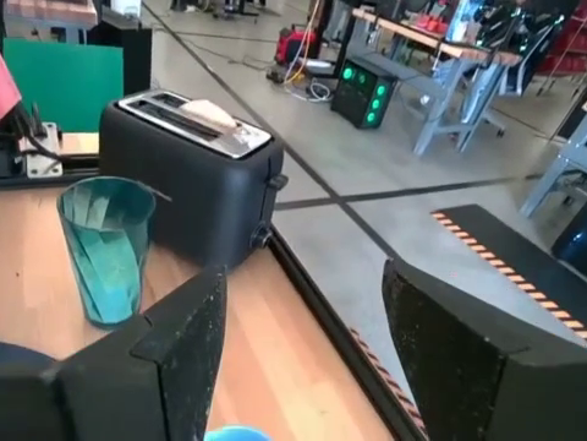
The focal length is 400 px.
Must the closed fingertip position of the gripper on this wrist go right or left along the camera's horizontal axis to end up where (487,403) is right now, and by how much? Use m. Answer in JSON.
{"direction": "right", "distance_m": 0.030}

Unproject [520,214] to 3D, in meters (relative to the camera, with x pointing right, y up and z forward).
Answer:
(1.543, 0.038, 2.837)

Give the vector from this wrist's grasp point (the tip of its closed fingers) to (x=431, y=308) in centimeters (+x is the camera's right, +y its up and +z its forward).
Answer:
(2.6, 0.0, -2.8)

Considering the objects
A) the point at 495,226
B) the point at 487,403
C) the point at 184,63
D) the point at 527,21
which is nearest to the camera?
the point at 487,403

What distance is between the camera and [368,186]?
2.674m

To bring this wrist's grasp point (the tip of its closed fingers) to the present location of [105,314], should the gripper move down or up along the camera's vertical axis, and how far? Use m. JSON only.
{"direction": "down", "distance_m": 0.084}

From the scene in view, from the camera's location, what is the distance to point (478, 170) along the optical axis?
3324 millimetres

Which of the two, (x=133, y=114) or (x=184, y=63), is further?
(x=184, y=63)

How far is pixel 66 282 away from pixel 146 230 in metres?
0.180

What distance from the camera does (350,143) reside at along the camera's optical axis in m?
3.184

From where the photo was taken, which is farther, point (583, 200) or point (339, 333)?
point (583, 200)

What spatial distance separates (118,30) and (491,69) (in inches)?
107.55

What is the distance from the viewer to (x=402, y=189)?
9.030 ft

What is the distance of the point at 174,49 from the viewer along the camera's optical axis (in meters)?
4.109

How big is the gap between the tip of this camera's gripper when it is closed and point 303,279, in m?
0.448

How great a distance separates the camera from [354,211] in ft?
7.831

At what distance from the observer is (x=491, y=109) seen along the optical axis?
15.274ft

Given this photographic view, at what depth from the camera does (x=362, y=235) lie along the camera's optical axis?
86.38 inches

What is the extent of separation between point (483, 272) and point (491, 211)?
30.21 inches

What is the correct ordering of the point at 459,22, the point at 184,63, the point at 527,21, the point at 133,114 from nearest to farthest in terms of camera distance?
the point at 133,114, the point at 459,22, the point at 527,21, the point at 184,63

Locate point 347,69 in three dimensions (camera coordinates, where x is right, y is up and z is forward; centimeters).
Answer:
(47.6, 134.1, 355.8)

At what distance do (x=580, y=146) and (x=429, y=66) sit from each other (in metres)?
1.324

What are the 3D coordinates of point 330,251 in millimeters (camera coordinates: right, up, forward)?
(182, -156, 2018)

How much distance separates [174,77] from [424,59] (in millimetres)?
2200

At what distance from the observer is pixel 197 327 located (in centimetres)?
7.5

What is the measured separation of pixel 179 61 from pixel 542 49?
3489 millimetres

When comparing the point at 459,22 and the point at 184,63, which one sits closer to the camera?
the point at 459,22
